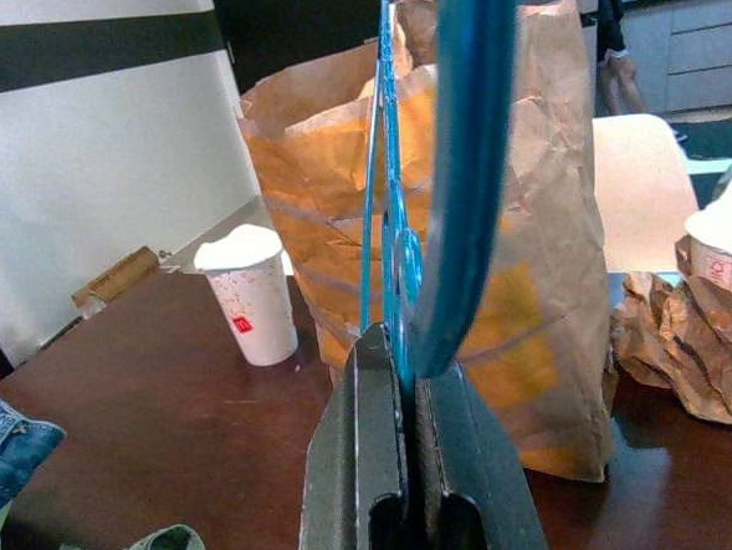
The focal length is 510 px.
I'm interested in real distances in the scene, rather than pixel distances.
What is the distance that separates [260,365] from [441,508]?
0.480 metres

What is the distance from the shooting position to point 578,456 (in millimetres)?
320

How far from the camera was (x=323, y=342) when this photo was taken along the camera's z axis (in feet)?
1.197

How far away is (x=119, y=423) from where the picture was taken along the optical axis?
484 millimetres

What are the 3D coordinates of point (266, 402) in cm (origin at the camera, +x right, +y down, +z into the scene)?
(-9.4, 12.1, 47.4)

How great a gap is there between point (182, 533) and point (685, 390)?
371 mm

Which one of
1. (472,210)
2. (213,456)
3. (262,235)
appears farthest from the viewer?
(262,235)

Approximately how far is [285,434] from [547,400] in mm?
232

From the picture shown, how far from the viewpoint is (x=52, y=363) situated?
61.7 cm

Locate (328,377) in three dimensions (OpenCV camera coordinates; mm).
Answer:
(-37, 99, 488)

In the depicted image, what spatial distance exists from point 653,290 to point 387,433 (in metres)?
0.410

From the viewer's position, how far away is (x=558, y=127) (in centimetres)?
28.1

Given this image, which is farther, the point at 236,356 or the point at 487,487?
the point at 236,356

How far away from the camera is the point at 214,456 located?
1.392ft

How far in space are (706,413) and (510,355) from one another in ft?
0.637

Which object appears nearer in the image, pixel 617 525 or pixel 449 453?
pixel 449 453

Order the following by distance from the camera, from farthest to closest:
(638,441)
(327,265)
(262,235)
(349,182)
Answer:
(262,235) → (638,441) → (327,265) → (349,182)

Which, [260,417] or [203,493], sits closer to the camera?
[203,493]

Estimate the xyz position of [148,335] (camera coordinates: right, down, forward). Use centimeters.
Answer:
(-27.7, 7.7, 63.2)

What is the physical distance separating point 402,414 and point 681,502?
32.9 centimetres

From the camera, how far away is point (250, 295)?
0.479m

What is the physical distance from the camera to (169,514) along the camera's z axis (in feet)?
1.236

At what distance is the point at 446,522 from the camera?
65 mm
